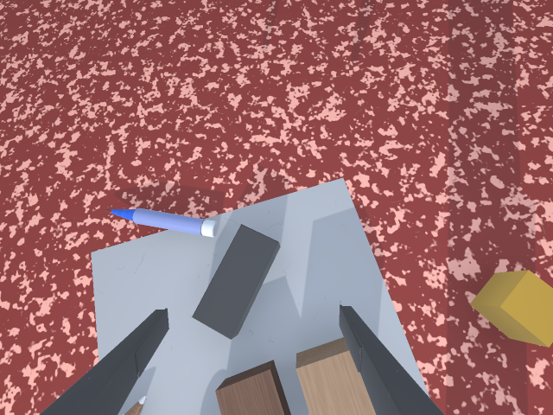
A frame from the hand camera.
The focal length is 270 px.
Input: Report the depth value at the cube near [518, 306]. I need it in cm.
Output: The depth is 19.4 cm.
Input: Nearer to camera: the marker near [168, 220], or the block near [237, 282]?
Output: That's the block.
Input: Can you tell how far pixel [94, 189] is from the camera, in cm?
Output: Depth: 28.9 cm.
